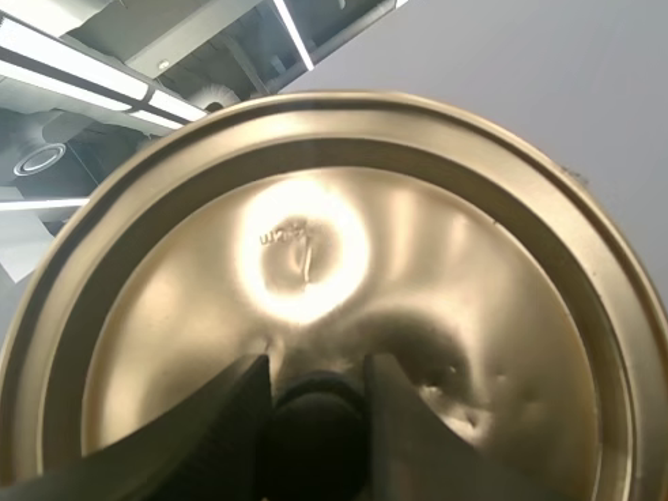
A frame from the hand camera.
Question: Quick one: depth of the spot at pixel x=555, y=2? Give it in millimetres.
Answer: About 363 mm from the camera.

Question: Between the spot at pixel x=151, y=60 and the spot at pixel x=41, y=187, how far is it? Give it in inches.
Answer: About 32.7 in apart.

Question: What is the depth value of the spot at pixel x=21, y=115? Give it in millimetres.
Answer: Roughly 2192 mm from the viewpoint.

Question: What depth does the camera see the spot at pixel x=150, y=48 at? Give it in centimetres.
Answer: Around 252.7 cm.

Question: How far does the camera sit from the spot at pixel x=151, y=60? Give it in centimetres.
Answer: 261.2 cm.

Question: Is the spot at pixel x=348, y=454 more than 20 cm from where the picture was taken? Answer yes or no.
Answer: no

